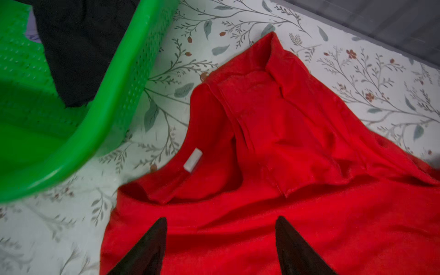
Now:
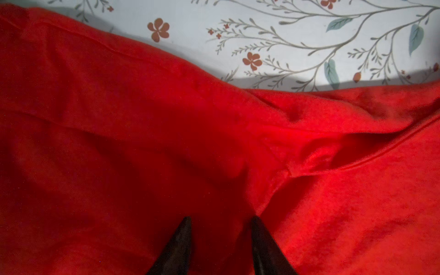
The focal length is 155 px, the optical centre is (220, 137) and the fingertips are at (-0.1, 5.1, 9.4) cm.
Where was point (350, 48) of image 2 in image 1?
[378, 125]
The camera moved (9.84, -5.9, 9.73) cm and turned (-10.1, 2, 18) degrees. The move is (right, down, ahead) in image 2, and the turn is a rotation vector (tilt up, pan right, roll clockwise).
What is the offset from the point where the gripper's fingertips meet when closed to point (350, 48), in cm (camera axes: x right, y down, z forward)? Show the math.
In image 1: (378, 125)
Lens distortion: small, but non-square pixels can throw off triangulation
Depth by eye ≈ 13.4 cm
Right of the camera ≈ 11.3 cm
Down from the camera ≈ -7.3 cm
Offset = (right, down, depth) - fingertips = (11.3, -7.3, 13.4) - (-0.1, 5.1, 9.4) = (11.4, -12.4, 4.0) cm
Between the fingers? no
